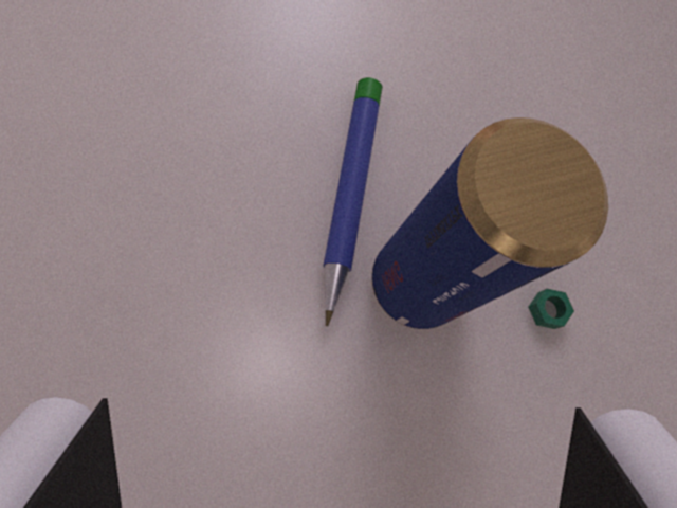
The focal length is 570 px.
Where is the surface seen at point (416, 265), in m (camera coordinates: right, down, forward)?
(0.032, 0.005, 0.234)

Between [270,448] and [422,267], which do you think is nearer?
[422,267]

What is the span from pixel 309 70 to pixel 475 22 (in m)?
0.12

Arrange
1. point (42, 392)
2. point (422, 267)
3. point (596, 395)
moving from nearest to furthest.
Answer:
point (422, 267) → point (42, 392) → point (596, 395)

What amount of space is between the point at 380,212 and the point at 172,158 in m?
0.12

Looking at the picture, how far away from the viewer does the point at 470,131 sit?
0.34 meters

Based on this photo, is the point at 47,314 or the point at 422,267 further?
the point at 47,314

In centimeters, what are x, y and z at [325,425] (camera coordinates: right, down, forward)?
(-0.6, 8.5, 28.2)

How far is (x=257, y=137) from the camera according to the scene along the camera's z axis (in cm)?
32.0

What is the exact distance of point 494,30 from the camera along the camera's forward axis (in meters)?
0.37

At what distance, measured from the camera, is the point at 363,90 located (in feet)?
1.06

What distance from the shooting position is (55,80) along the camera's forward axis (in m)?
0.31

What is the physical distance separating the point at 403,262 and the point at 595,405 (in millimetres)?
148

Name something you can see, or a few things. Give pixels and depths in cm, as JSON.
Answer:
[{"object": "can", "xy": [492, 223], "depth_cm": 17.8}, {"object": "marker", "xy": [350, 191], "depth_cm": 30.3}, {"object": "nut", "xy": [559, 304], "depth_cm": 31.7}]

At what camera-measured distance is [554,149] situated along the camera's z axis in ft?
0.62

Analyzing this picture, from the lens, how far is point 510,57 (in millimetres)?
366

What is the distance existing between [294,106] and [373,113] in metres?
0.05

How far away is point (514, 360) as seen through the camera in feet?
1.01
